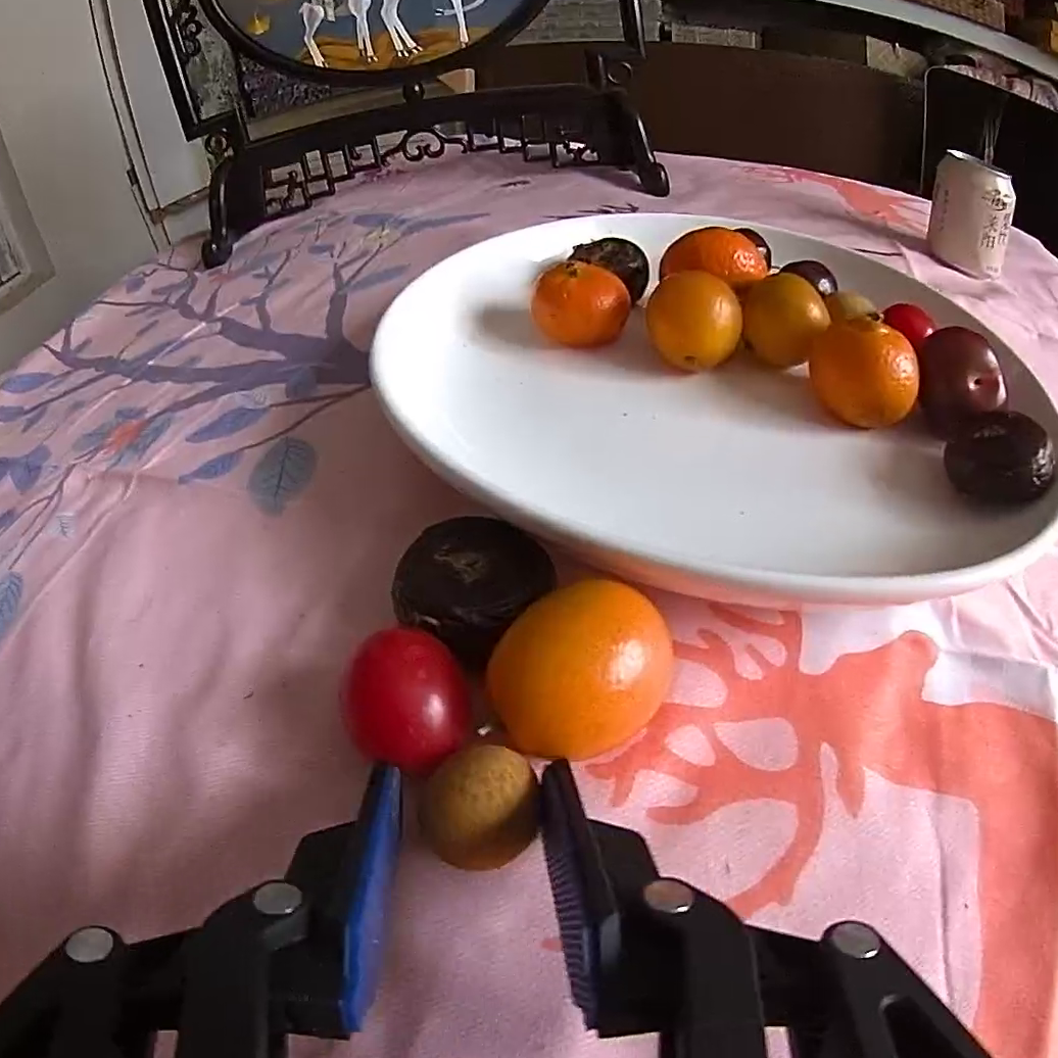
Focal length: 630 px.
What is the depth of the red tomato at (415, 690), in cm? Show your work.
Real size ~ 2.7 cm
Endpoints: (353, 740), (455, 659)
Size in pixels = sqrt((455 - 353)**2 + (740 - 659)**2) = 130 px
Depth = focal length * real size / size in pixels = 630 * 2.7 / 130 = 13.1 cm
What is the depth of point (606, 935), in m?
0.073
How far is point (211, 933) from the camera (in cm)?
6.8
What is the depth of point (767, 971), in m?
0.068
